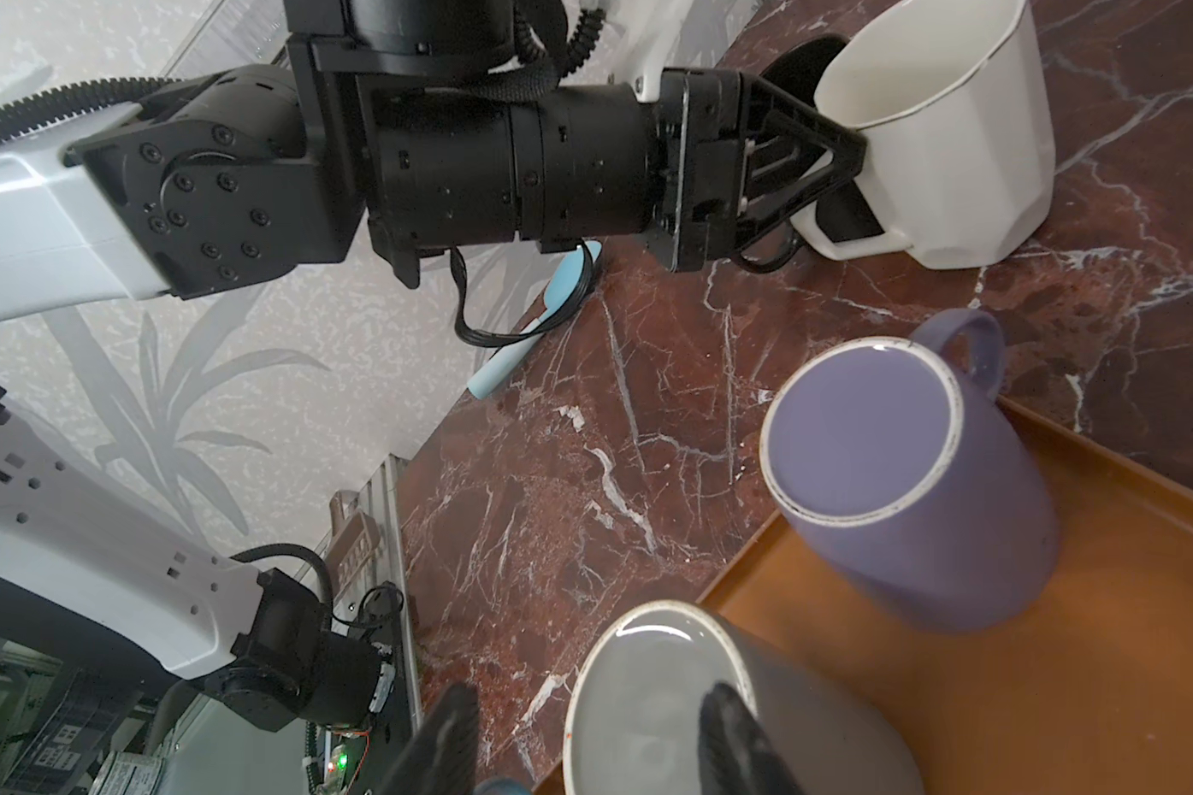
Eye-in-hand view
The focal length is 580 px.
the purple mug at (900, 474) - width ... 3.3 inches
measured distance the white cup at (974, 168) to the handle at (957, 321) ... 2.8 inches
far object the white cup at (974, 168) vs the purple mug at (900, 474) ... the white cup
